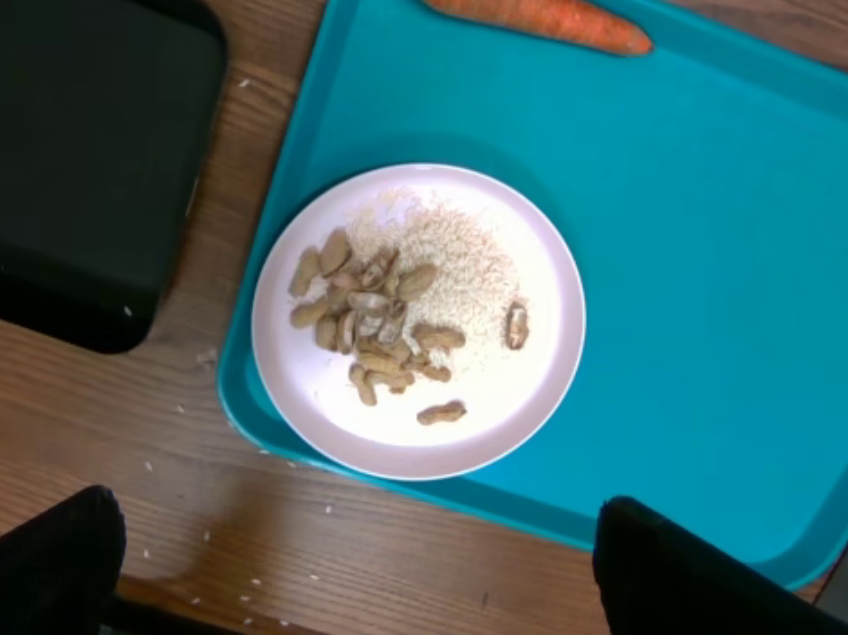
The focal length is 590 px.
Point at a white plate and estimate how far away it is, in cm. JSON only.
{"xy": [372, 437], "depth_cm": 36.4}
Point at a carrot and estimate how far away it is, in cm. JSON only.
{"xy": [542, 11], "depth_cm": 28.2}
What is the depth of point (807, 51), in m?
0.307
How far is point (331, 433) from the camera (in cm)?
35.7
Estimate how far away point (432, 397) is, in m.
0.356
